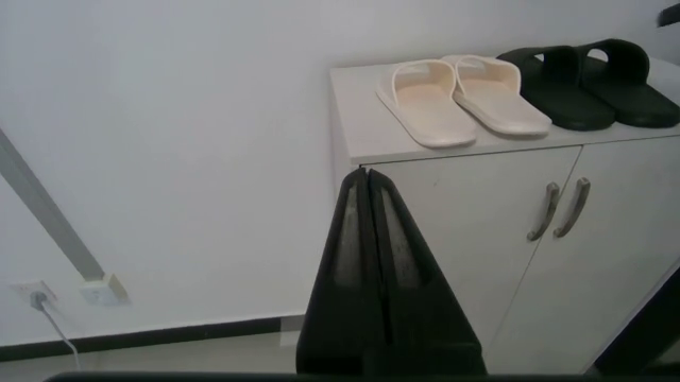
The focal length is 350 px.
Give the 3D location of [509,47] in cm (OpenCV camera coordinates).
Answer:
(34.0, -29.1, 66.9)

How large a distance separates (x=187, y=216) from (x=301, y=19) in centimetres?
50.1

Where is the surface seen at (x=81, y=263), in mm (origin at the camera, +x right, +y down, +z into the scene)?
(-621, 166, 837)

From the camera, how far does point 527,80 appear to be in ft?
1.651

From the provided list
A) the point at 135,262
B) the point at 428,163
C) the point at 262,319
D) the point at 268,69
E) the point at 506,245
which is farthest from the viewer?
the point at 262,319

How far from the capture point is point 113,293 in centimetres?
89.5

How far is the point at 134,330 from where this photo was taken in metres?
1.039

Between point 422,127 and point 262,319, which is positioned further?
point 262,319

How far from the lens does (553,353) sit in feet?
2.561

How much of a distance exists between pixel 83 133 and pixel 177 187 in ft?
0.648

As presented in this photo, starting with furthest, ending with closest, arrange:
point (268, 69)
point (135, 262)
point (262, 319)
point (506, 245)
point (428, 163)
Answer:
point (262, 319) → point (135, 262) → point (268, 69) → point (506, 245) → point (428, 163)

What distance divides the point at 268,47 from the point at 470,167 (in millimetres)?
413

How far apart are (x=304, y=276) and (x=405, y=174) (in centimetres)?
64.6

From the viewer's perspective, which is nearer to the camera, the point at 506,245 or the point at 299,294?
the point at 506,245

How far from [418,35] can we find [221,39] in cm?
35.3

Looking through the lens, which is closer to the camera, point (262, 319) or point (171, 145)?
point (171, 145)

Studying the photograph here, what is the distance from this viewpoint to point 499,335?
2.303 feet

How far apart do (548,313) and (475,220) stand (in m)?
0.346

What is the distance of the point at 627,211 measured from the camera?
50.1 cm

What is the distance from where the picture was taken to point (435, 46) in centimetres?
65.0

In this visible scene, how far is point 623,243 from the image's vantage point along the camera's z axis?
54.4 cm

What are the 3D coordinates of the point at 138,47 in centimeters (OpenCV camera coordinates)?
(-33.8, -25.5, 58.8)

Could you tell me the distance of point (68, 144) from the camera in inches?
26.42
